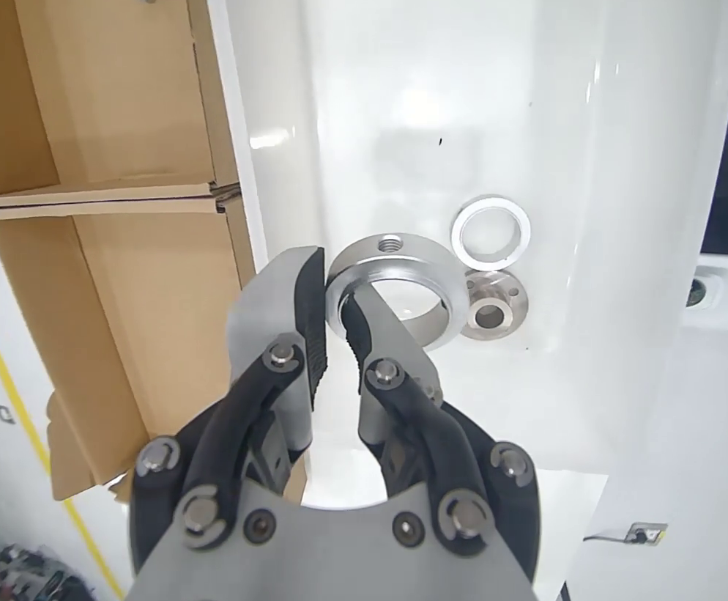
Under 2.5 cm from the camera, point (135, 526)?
No.
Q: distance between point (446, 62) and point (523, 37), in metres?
~0.044 m.
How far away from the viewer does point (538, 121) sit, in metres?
~0.214 m.
